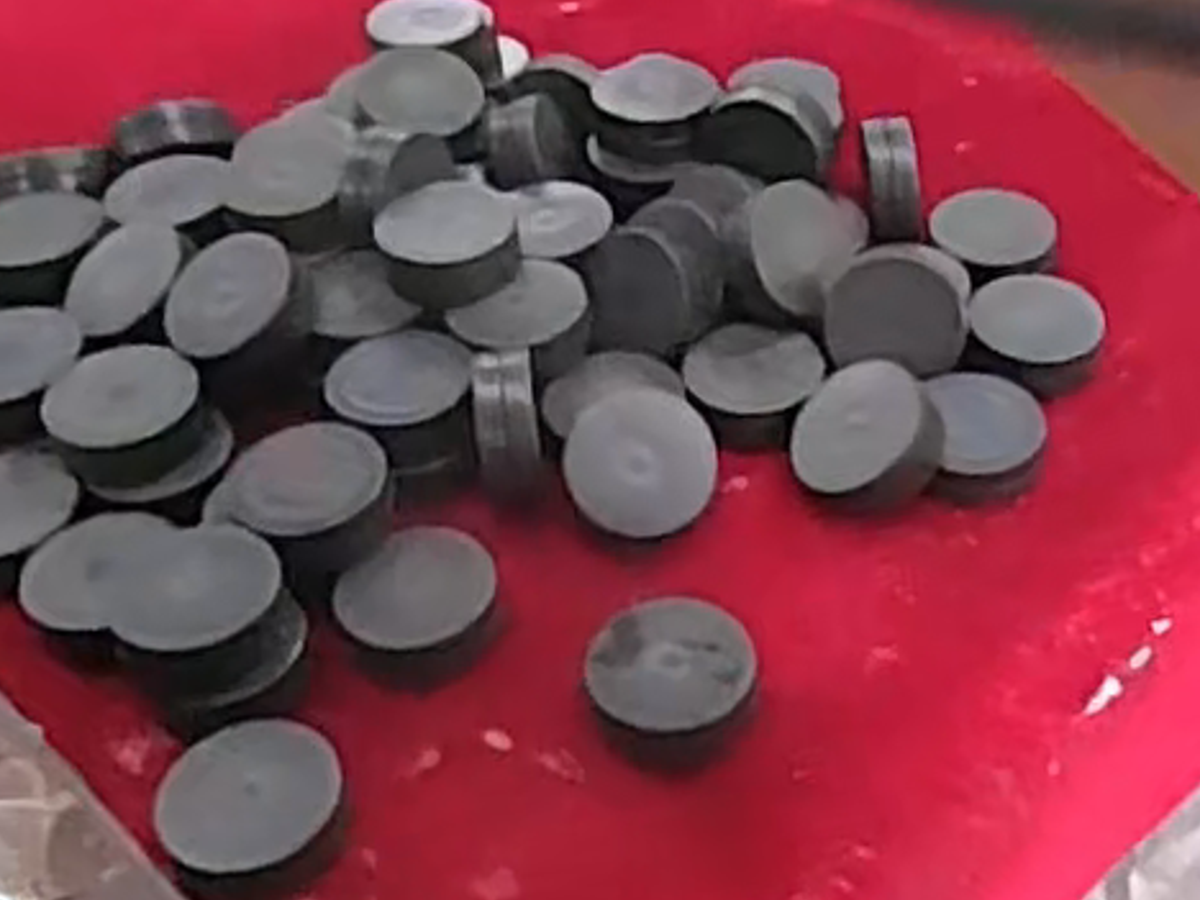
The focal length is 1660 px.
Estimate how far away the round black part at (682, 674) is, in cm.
32.5
